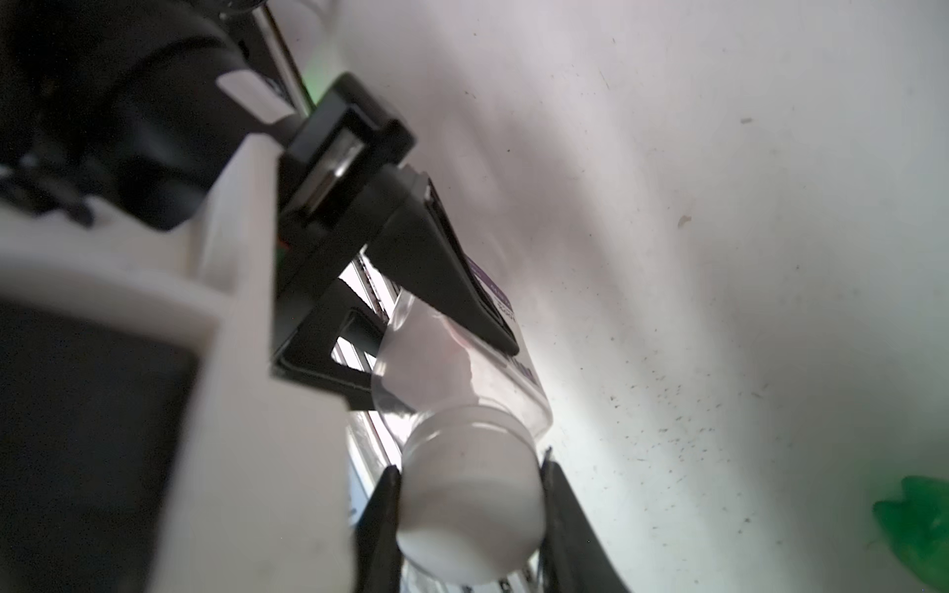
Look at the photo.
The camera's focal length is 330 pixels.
(1) Could you estimate how far the white cap near [471, 519] is from the fingertips of the gripper?
[a] 0.6 in [b] 1.1 in
Solution: a
